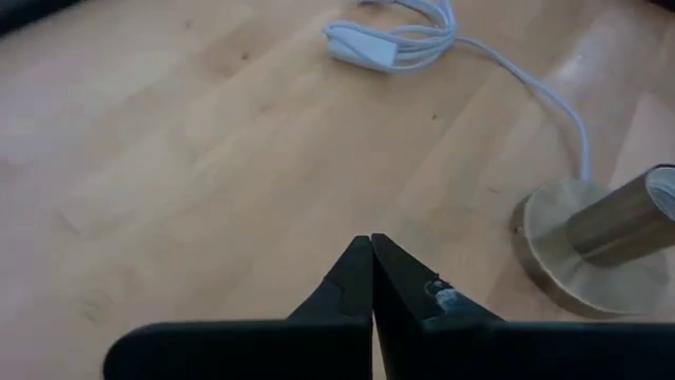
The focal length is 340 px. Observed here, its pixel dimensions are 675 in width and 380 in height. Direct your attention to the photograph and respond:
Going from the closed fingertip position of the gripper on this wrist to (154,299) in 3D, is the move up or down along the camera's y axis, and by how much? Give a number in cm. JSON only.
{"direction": "down", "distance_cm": 4.3}

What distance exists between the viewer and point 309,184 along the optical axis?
9.75 inches

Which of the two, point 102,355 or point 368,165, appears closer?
point 102,355

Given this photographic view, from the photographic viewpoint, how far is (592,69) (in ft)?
1.142

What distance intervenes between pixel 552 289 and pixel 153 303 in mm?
253

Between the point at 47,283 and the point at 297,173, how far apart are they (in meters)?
0.164

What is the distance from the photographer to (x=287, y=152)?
25.8 cm

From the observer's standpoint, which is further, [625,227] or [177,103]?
[177,103]

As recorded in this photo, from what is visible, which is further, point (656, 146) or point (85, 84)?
point (656, 146)

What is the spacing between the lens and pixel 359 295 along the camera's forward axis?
68 millimetres

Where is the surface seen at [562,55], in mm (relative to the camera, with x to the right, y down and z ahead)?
(233, -144, 354)

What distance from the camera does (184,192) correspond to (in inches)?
9.22

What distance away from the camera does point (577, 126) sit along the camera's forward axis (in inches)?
12.03

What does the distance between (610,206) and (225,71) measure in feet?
0.976

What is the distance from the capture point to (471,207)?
25.2 centimetres

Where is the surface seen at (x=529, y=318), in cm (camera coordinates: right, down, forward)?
(12.2, 8.0, 21.7)

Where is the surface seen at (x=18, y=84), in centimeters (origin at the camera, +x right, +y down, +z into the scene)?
(-25.0, -8.4, 26.3)

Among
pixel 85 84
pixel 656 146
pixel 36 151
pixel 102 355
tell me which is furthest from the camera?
pixel 656 146

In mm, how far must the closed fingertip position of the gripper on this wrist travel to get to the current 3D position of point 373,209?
134

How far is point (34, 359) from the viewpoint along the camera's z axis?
17.9cm

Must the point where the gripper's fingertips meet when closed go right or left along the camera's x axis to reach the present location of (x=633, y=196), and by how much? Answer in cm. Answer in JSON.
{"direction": "right", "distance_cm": 15.1}

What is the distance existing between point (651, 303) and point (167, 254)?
1.052 feet

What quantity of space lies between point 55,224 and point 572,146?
395mm

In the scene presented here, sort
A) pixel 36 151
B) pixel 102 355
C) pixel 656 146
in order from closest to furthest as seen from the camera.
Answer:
pixel 102 355 < pixel 36 151 < pixel 656 146

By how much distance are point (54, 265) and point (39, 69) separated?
17.6cm

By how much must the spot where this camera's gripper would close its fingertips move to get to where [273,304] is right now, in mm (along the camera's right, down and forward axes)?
(-50, 48, 95)

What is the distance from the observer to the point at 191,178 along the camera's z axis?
0.240 metres
